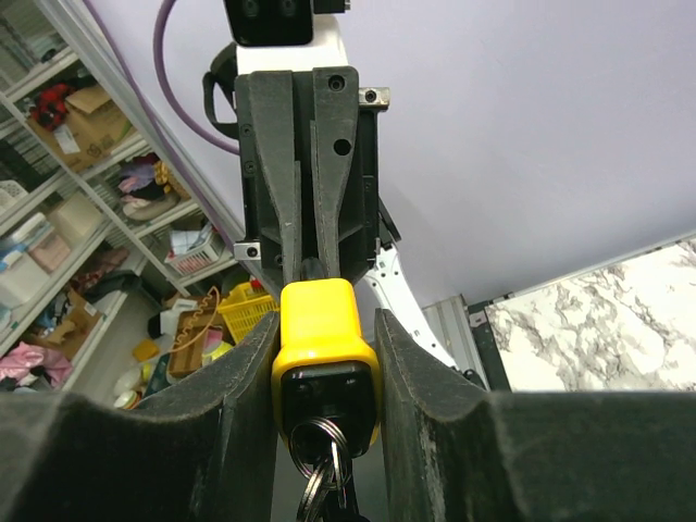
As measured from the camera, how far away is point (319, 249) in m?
0.17

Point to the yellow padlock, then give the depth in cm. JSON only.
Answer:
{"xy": [321, 360], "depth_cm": 11.1}

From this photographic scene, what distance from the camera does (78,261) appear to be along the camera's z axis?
209.8cm

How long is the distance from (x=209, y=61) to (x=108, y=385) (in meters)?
2.37

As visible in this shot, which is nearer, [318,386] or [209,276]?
[318,386]

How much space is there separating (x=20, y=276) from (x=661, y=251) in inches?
86.96

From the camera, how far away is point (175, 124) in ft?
2.06

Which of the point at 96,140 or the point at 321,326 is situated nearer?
the point at 321,326

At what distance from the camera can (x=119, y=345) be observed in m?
2.56

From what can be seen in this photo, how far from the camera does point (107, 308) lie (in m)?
2.16

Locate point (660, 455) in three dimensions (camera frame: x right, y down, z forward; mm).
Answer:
(23, 14, 32)

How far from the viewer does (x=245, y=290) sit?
220.0cm

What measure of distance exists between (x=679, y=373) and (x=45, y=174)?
2774mm

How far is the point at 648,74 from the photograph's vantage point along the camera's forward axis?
59.6cm

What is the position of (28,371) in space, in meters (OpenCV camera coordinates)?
(-1.261, 0.423, 1.651)

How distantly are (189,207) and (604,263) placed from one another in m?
1.92

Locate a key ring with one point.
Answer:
(320,471)

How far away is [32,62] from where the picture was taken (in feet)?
6.48

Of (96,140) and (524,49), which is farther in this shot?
(96,140)
